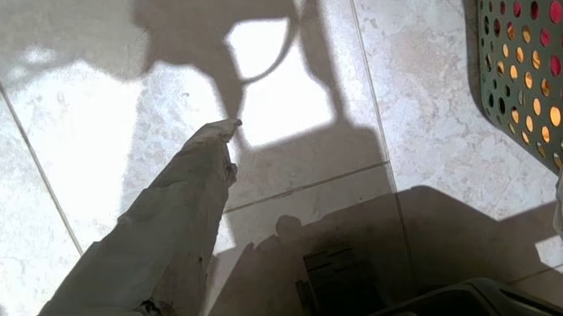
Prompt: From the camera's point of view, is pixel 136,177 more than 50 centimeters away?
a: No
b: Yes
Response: b

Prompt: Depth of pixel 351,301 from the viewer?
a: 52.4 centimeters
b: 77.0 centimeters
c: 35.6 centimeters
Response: a

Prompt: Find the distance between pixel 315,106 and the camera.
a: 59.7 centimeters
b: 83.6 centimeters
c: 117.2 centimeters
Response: a

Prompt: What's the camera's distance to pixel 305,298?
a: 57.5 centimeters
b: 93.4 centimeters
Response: a

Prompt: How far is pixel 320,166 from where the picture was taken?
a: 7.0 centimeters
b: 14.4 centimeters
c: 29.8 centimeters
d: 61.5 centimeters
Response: d

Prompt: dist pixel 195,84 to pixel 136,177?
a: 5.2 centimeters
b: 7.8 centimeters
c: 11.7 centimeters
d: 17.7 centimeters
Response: c

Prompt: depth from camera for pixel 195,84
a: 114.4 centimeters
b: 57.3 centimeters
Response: b

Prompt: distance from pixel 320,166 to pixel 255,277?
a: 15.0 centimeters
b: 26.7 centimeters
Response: a

